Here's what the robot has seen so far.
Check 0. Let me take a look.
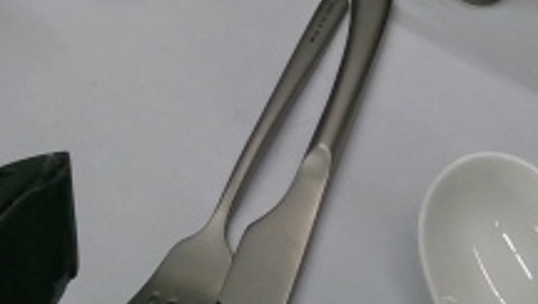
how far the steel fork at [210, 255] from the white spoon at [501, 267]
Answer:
84 mm
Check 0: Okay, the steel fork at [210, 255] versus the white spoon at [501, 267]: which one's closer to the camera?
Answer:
The white spoon
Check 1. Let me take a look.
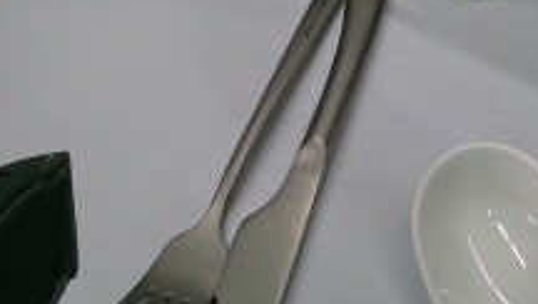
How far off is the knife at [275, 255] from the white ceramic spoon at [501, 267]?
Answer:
63 mm
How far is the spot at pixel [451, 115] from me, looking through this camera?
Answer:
190 mm
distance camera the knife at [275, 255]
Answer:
164 mm
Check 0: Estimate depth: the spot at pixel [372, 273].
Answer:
159 mm
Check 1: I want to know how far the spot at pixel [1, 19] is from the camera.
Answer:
275 mm
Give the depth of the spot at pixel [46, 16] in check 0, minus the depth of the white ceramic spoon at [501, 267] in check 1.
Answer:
128 mm
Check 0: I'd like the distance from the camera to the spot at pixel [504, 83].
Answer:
199 mm
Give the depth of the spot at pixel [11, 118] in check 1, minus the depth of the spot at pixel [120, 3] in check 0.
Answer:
-45 mm
